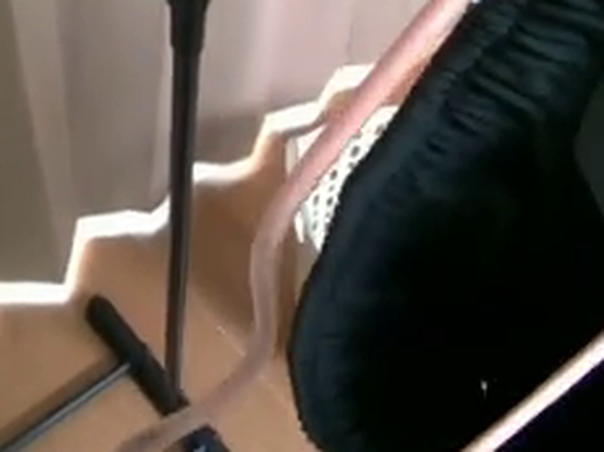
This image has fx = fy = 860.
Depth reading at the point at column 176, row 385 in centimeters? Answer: About 117 cm
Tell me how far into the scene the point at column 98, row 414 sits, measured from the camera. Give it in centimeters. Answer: About 120 cm
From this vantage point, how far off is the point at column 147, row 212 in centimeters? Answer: About 132 cm
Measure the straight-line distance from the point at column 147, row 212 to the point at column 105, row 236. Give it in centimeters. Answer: About 8 cm
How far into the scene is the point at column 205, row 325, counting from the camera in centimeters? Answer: About 129 cm
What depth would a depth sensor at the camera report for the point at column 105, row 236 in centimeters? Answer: About 129 cm
